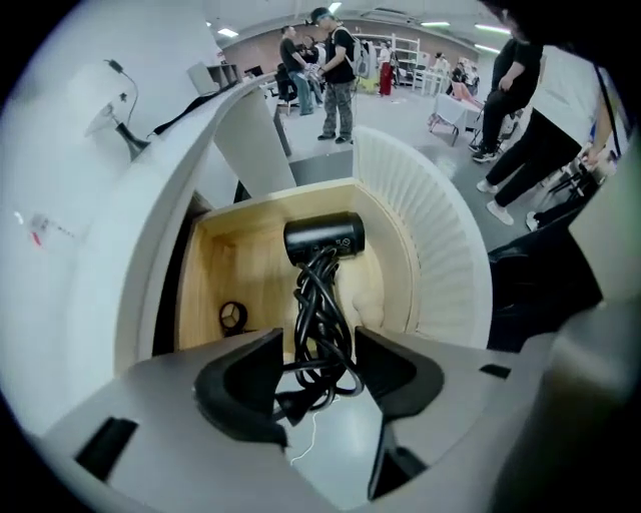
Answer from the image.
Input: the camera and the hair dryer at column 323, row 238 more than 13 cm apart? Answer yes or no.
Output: yes
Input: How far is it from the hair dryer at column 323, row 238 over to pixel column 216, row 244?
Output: Looks like 21.8 cm.
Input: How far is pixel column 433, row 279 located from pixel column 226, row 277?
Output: About 33.1 cm apart.
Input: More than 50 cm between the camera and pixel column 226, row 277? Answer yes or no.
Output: no
